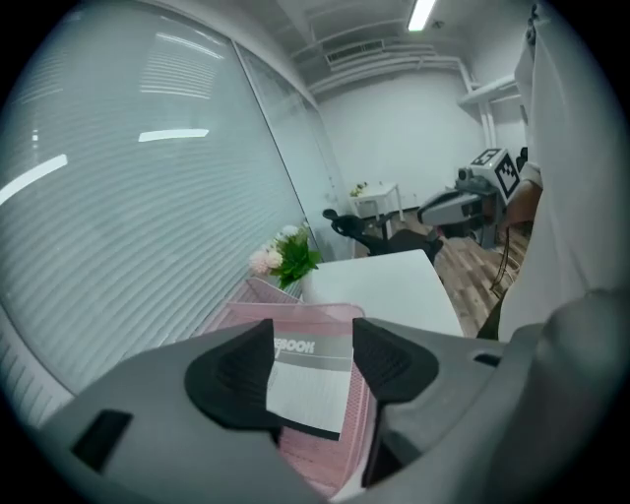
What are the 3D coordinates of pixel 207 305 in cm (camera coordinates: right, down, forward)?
(-26.6, 13.6, 31.1)

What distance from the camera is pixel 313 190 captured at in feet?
3.705

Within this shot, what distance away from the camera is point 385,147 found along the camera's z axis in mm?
2409

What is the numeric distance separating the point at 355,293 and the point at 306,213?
0.587 m

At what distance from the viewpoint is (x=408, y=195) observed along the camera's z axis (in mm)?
2757

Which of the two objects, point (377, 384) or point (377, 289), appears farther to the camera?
point (377, 289)

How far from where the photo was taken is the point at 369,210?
9.827ft

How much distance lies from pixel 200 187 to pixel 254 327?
0.439 m

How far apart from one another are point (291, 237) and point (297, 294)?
0.342 meters

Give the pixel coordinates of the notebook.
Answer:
(312, 378)

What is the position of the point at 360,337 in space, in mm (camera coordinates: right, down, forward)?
(27, 50, 77)

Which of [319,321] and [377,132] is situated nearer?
[319,321]

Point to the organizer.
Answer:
(321,461)

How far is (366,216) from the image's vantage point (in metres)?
3.078

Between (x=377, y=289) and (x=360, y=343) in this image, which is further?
(x=377, y=289)

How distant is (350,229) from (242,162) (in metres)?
0.675

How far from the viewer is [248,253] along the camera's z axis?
0.468 m

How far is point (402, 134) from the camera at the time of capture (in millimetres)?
2209

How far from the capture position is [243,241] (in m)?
0.457
